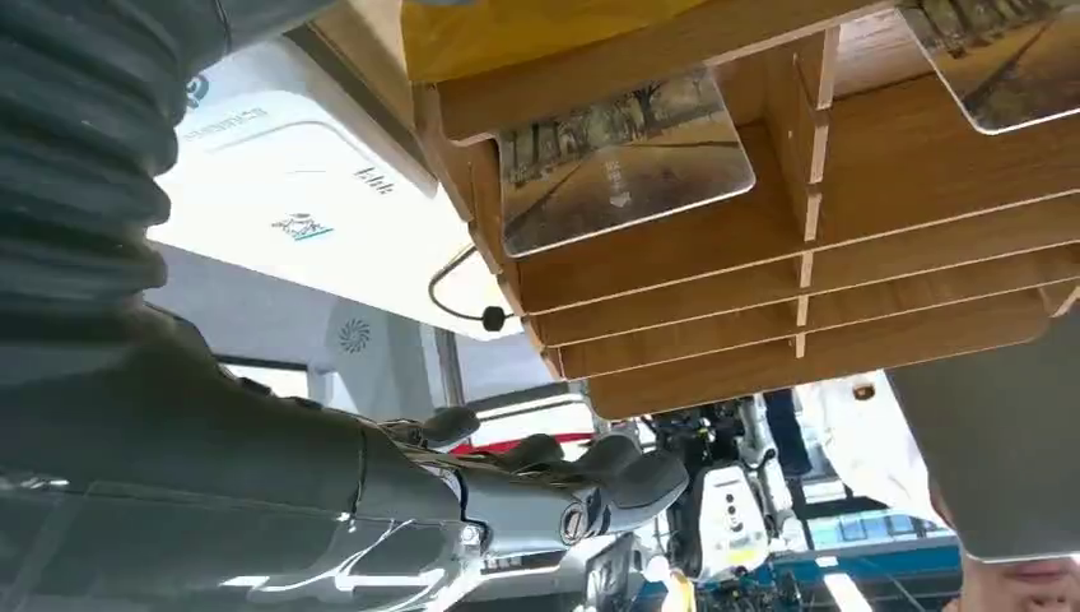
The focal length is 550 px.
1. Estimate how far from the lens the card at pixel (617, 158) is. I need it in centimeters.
That's 13.0 cm.
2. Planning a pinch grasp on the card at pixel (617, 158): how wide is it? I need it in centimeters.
roughly 5.6 cm
